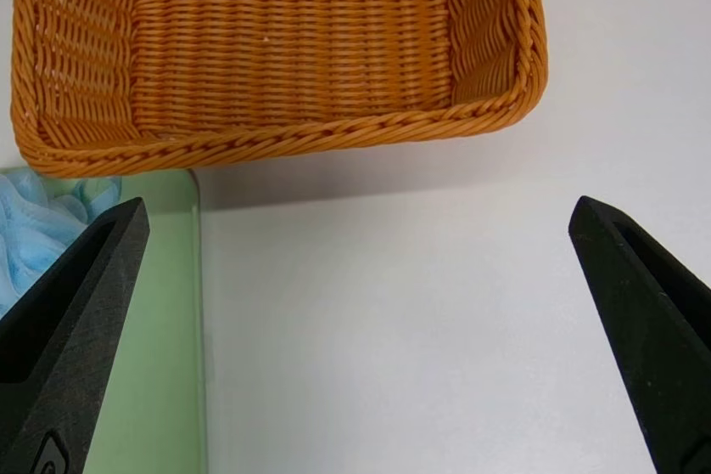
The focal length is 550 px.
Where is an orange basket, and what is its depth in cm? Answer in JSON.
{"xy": [224, 45], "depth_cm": 39.3}
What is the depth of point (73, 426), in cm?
8.0
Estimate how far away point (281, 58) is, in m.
0.385
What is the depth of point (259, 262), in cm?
37.3
